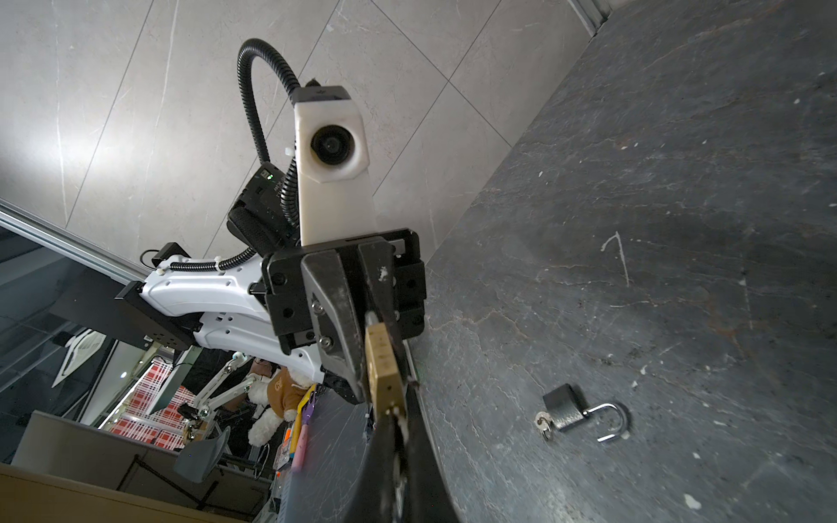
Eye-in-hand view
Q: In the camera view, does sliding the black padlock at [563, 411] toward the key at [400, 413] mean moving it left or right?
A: left
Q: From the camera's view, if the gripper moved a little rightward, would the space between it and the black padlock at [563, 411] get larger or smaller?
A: smaller
